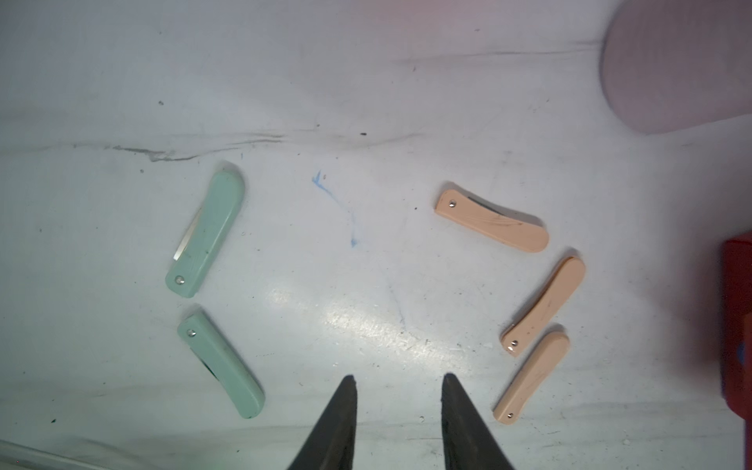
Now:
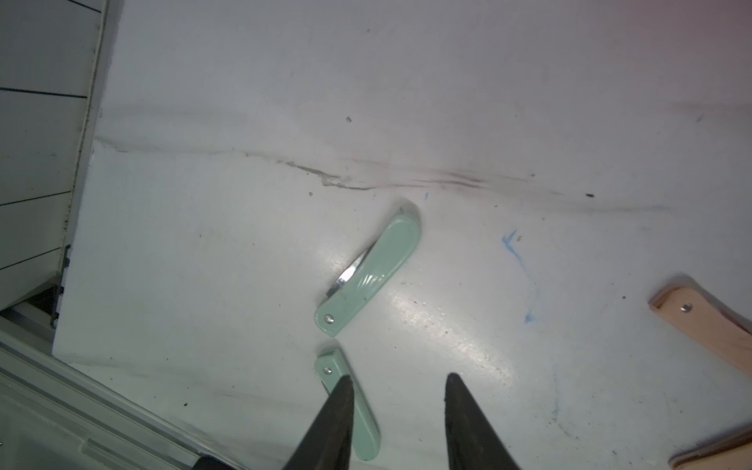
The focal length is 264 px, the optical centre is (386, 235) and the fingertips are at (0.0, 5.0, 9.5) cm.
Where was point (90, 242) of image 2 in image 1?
out of view
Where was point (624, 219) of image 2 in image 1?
[393, 147]
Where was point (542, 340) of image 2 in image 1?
[370, 259]
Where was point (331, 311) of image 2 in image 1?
[180, 272]
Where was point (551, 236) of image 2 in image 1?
[347, 170]
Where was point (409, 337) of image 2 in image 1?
[262, 284]
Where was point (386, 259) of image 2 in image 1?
[217, 215]
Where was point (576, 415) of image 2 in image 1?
[419, 319]
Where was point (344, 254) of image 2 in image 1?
[184, 219]
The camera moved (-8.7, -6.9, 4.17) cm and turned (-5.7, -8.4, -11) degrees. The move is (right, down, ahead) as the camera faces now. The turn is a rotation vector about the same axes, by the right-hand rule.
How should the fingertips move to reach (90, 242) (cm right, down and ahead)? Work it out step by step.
Same point in image 1: out of view, so can't triangulate
Depth ≈ 18.9 cm
Right of the camera = (x - centre x) × depth / focal length = (90 - 386) × 18.9 / 264 = -21.2 cm
Down from the camera = (y - centre y) × depth / focal length = (242 - 235) × 18.9 / 264 = 0.5 cm
Offset = (right, down, depth) - fingertips = (-21.2, 0.5, 18.9) - (0.0, 5.0, 9.5) = (-21.2, -4.5, 9.4) cm
Would closing now pinch that exact spot? no
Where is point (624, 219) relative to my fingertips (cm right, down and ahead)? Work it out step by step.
Same point in image 1: (393, 147)
Lens distortion: small
With the camera's turn undone = (393, 147) rotated by (5.7, 8.4, 11) degrees = (453, 122)
Shift in x = 453 - 624 = -171 px
Pixels from centre = 453 - 386 = 67 px
Depth = (focal length × move right - pixels from centre × move ahead) / shift = (264 × (-8.7) - 67 × 4.17) / (-171) = (-2296.8 - 279.39) / (-171) = -2576.19 / (-171) = 15.1 cm
Right of the camera = (x - centre x) × depth / focal length = (624 - 386) × 15.1 / 264 = 13.6 cm
Down from the camera = (y - centre y) × depth / focal length = (219 - 235) × 15.1 / 264 = -0.9 cm
Offset = (right, down, depth) - fingertips = (13.6, -0.9, 15.1) - (0.0, 5.0, 9.5) = (13.6, -5.9, 5.6) cm
Would closing now pinch that exact spot? no
